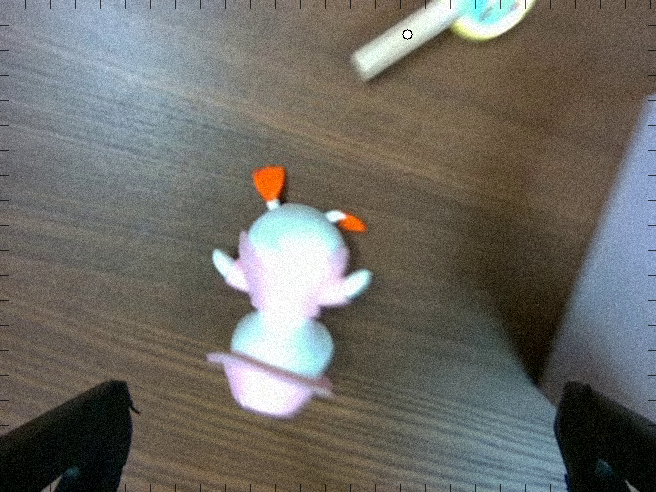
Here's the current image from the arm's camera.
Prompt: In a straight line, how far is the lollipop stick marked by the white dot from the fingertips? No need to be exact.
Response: about 7 in

